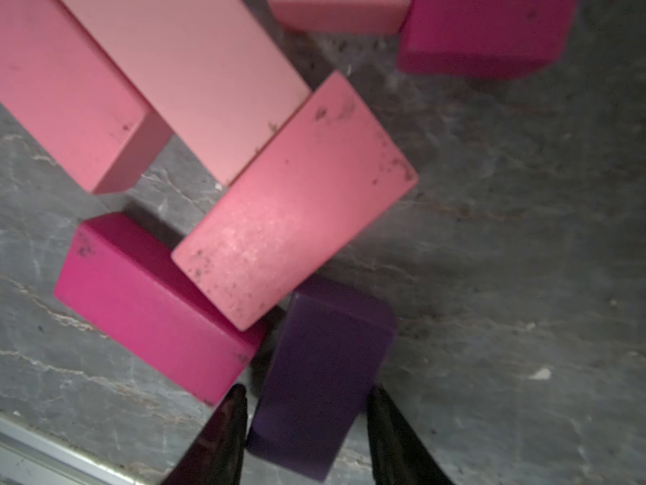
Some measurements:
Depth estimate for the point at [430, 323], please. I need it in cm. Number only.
8.8
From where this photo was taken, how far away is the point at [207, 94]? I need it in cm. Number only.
6.2
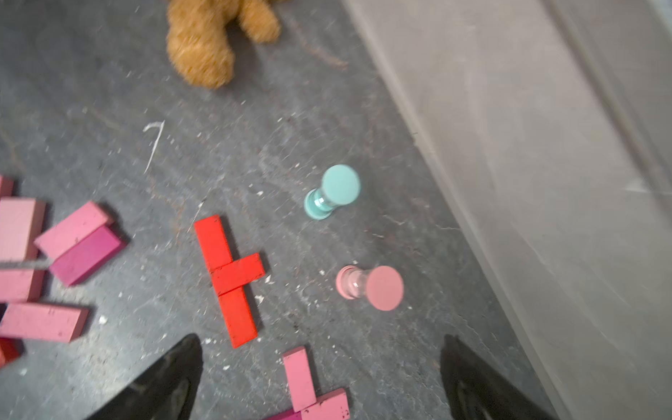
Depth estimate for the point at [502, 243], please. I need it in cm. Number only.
41.7
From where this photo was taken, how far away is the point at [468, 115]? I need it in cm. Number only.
37.9
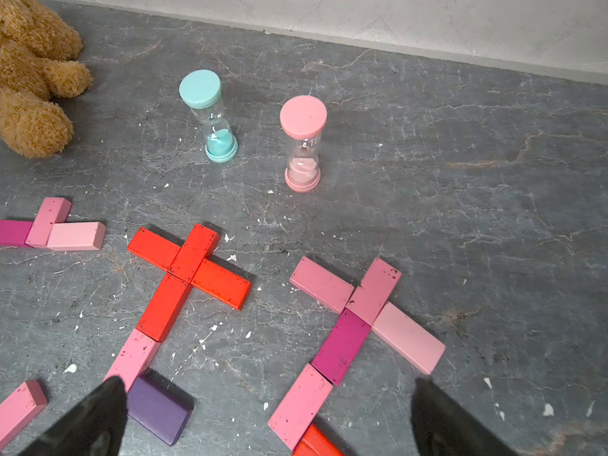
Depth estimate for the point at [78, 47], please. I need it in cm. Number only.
45.7
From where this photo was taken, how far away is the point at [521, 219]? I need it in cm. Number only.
33.9
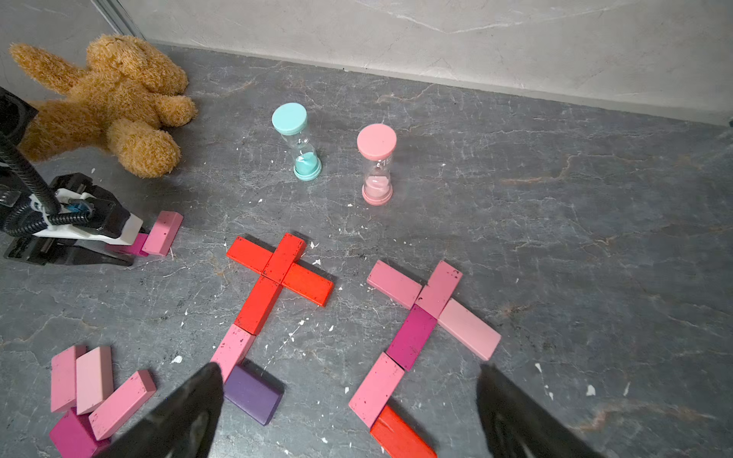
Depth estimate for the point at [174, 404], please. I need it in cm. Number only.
7.2
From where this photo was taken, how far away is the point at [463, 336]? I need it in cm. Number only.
27.3
